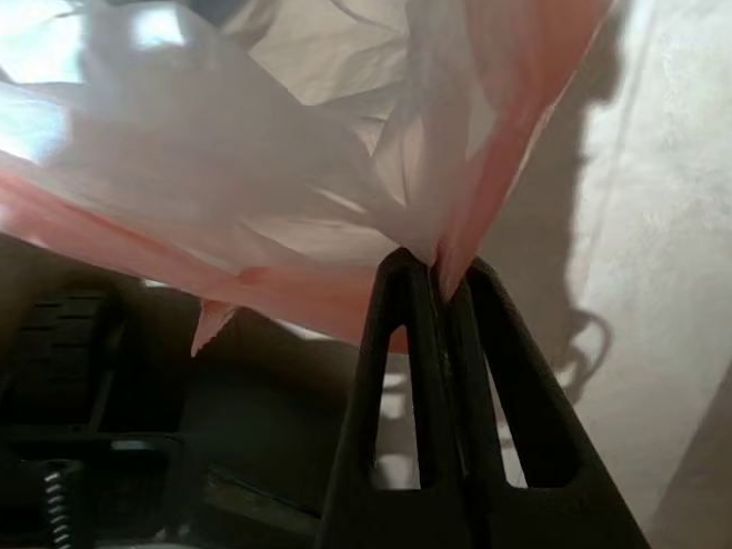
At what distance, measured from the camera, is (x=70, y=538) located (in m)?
0.382

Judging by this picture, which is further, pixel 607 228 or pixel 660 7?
pixel 607 228

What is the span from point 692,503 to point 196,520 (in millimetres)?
705

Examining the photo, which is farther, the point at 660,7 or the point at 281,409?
the point at 281,409

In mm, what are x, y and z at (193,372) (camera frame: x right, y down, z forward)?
(-154, 88, 643)

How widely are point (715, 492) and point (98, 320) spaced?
29.66 inches

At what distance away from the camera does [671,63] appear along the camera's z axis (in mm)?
494

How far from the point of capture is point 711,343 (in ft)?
2.260

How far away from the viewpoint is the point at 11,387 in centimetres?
51.1

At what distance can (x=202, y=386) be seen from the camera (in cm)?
60.8

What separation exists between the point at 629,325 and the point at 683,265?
0.080m

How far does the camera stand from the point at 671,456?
81.5 centimetres

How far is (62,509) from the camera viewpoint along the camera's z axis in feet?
1.230

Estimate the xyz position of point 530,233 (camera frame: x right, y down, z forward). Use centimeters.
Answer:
(13.5, -3.3, 58.9)

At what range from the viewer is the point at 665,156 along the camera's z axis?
0.543 metres

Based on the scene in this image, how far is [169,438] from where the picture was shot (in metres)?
0.466

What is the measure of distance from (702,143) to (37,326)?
1.682 ft

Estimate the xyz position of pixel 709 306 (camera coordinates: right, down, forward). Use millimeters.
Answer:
(316, 29, 653)

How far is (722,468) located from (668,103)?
51.9 centimetres

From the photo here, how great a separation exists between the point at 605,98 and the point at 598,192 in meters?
0.083

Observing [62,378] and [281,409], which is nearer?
[62,378]
